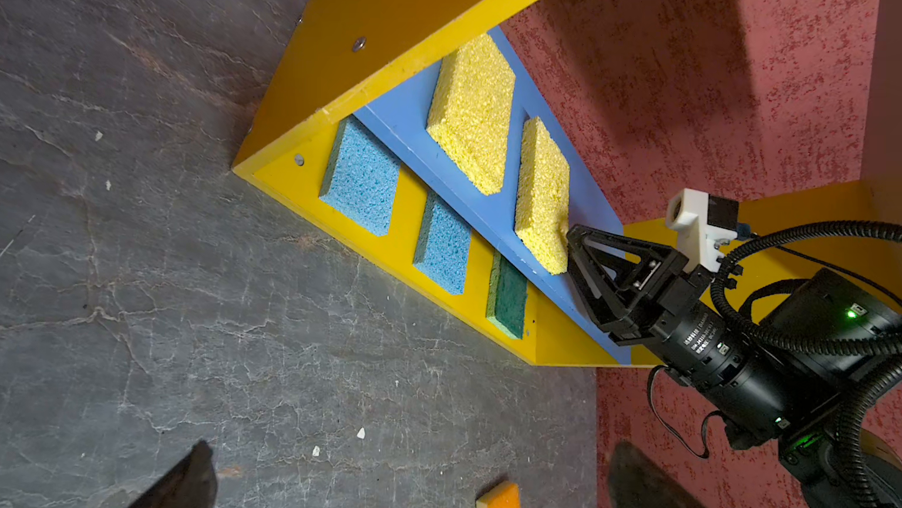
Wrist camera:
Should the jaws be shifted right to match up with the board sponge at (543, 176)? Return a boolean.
True
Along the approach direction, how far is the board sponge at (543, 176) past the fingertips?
Approx. 11.2 inches
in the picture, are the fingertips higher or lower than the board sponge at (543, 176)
Lower
